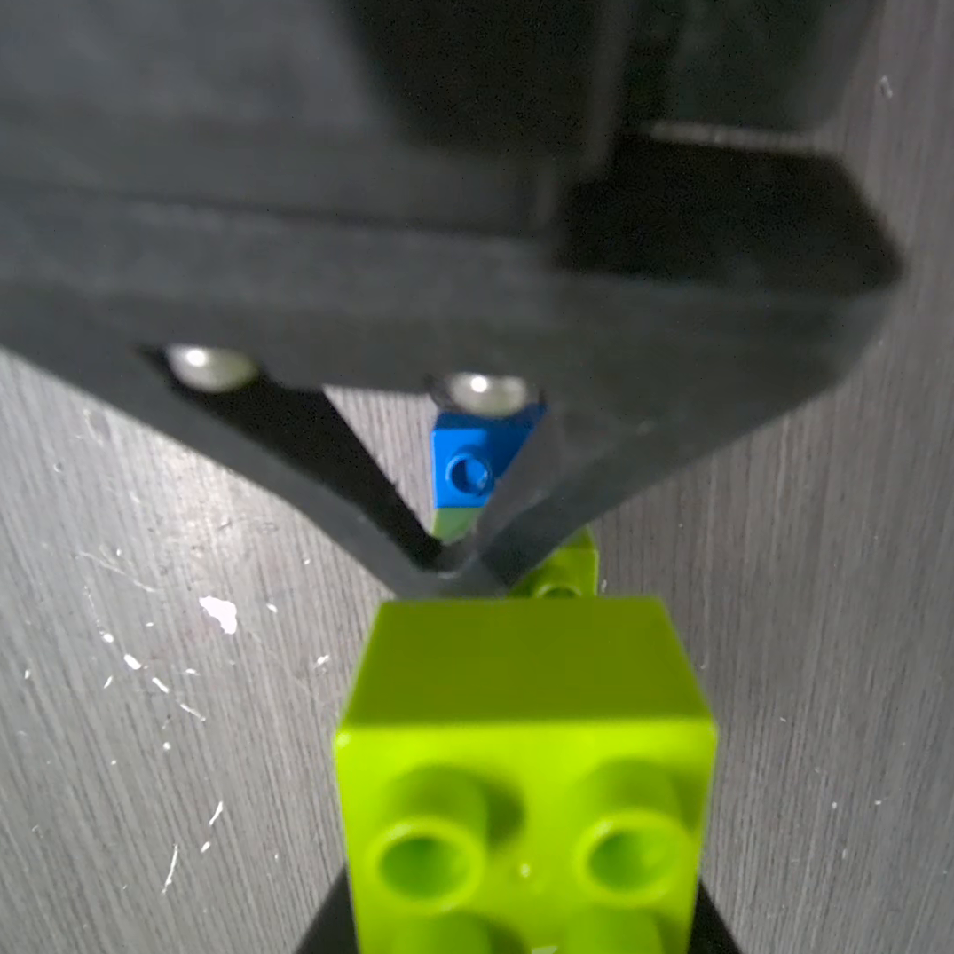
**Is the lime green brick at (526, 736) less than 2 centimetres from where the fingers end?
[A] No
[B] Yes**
[A] No

